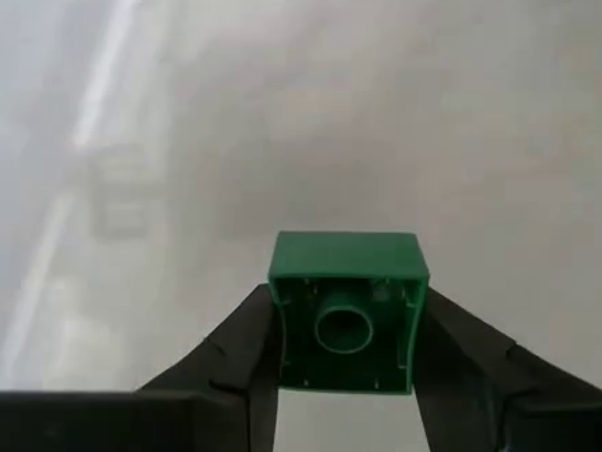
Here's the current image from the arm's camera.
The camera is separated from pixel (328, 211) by 16.1 centimetres.
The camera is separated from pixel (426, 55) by 15.3 centimetres.
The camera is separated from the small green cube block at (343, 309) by 8.9 centimetres.
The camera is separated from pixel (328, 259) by 9.0 centimetres.
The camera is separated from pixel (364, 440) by 19.3 centimetres.
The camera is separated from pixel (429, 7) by 14.8 centimetres.
